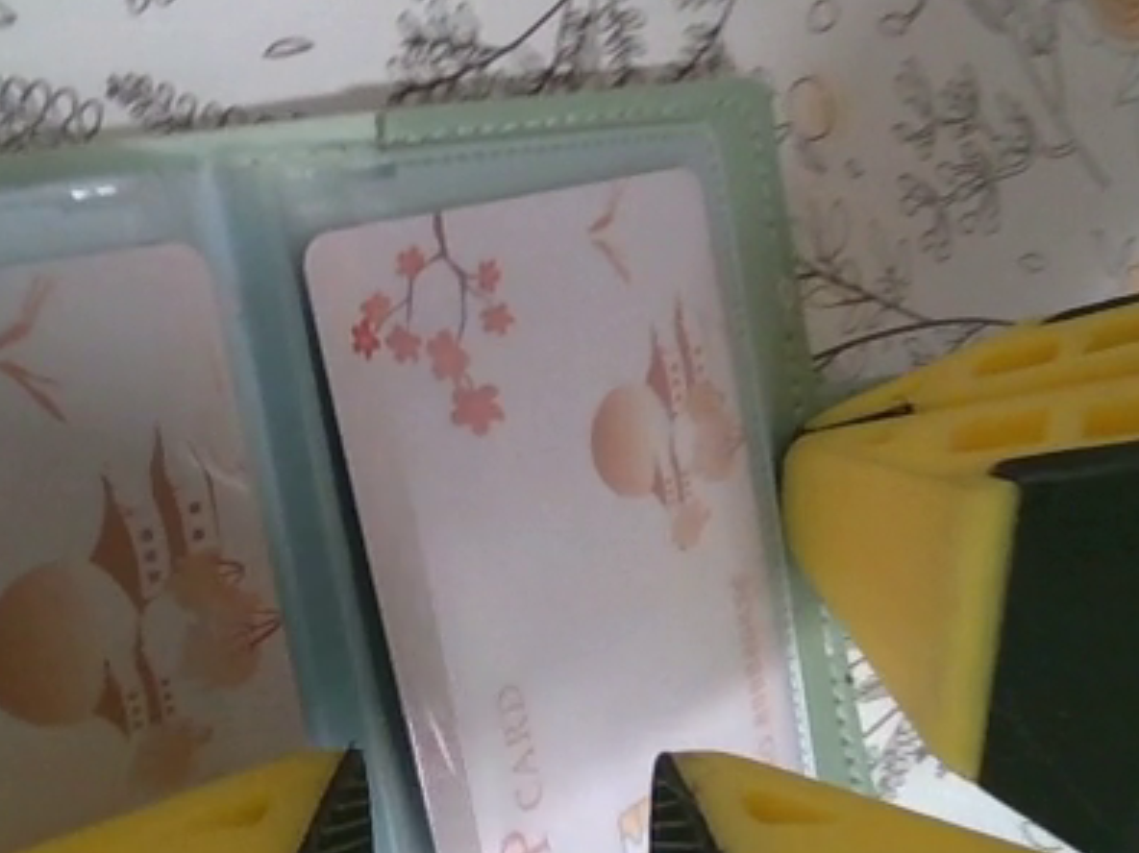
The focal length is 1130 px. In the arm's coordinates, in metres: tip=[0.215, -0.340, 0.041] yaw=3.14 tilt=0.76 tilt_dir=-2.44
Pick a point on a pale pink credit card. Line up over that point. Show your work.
Pale pink credit card: pixel (523, 347)
Spot straight below the gripper: (390, 744)
Gap right in the image ≈ 0.017 m
Gap up in the image ≈ 0.039 m
Image right, in the arm's axes = (cos(yaw), sin(yaw)) = (cos(3.14), sin(3.14)) = (-1.000, 0.002)
Image up, in the arm's axes = (-sin(yaw), cos(yaw)) = (-0.002, -1.000)
Move = gap right × image right + gap up × image up = 0.017 × (-1.000, 0.002) + 0.039 × (-0.002, -1.000) = (-0.017, -0.039) m
New position = tip + move = (0.215, -0.340) + (-0.017, -0.039) = (0.198, -0.379) m
Distance to move = √((-0.017)² + (-0.039)²) = 0.043 m
Already lined up (within 0.02 m)? 0.043 ≥ 0.02, so no
